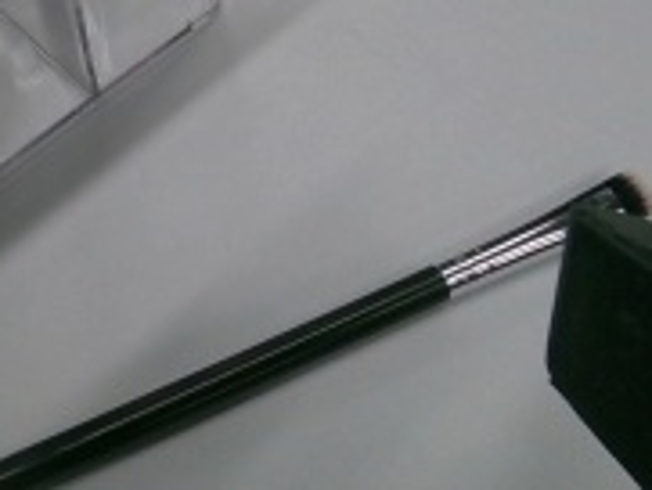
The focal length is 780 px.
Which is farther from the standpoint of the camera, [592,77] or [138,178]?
[592,77]

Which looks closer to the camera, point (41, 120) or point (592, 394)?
point (592, 394)

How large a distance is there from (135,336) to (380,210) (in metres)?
0.057

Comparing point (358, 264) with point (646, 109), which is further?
point (646, 109)

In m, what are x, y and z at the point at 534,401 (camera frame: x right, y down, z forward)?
(0.036, 0.028, 0.155)

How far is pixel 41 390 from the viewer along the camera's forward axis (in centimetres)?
14.3

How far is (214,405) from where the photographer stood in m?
0.145

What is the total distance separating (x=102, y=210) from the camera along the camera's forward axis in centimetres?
16.1

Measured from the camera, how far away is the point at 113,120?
171mm

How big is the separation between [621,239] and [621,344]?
11mm

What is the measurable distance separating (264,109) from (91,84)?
1.55 inches

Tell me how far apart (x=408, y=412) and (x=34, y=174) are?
0.091 metres

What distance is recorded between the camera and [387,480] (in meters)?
0.145

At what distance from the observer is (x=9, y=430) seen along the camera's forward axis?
0.139 metres

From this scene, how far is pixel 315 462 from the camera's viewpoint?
0.145 meters

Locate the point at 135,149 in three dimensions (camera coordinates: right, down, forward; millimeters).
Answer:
(-42, -21, 169)

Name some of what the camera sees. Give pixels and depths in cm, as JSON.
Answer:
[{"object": "loose brush", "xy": [275, 354], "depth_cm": 14.8}]

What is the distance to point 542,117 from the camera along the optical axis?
0.604ft
